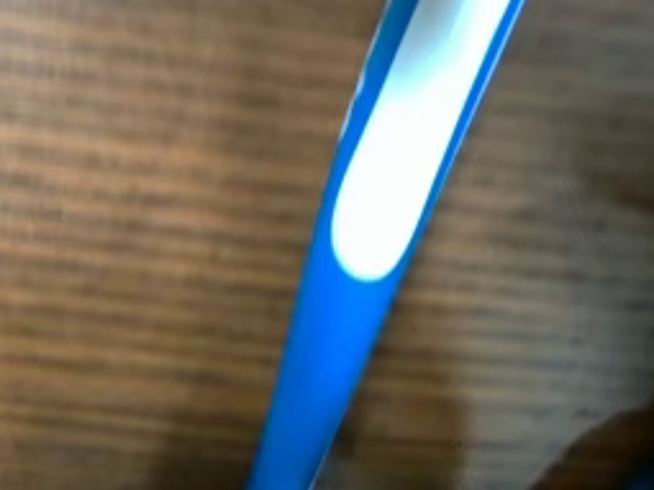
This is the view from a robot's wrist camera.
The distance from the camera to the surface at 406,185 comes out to 8 cm.
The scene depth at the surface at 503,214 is 9 cm.
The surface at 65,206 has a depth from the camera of 8 cm.
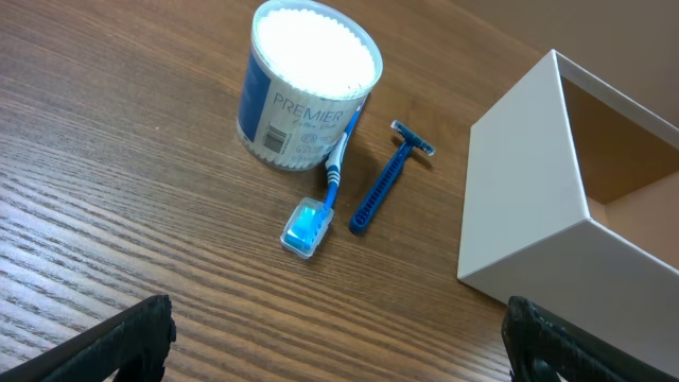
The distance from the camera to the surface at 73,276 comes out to 17 cm.
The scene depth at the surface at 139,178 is 20 cm.
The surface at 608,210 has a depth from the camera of 38 cm.
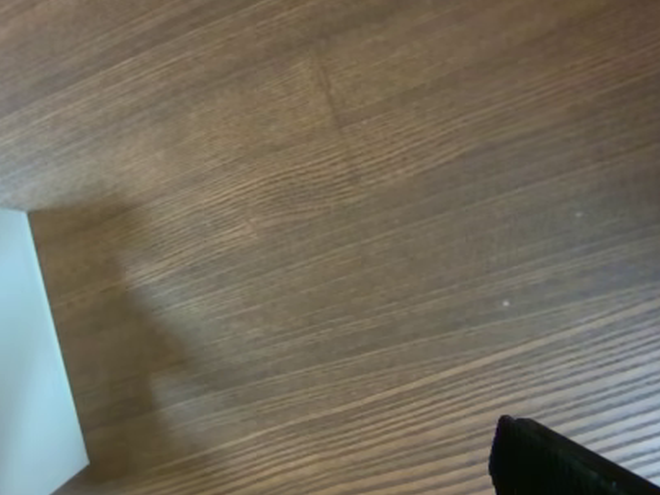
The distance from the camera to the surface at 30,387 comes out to 30 cm.
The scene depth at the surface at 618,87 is 34 cm.
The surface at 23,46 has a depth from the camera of 36 cm.
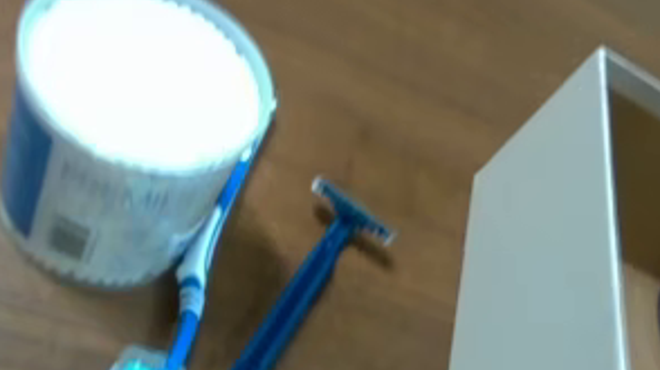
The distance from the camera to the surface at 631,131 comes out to 36 cm.
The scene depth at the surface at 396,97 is 42 cm.
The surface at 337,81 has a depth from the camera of 40 cm.
